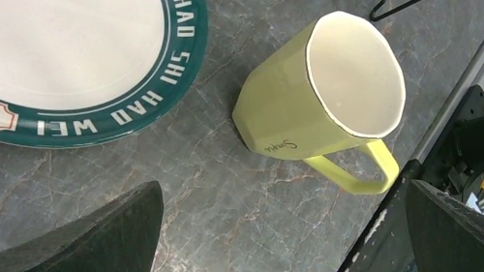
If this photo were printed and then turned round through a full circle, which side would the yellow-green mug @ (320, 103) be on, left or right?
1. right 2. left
1. right
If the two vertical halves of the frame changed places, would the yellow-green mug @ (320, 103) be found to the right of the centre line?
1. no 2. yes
1. no
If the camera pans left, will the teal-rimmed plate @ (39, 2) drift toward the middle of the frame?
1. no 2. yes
2. yes
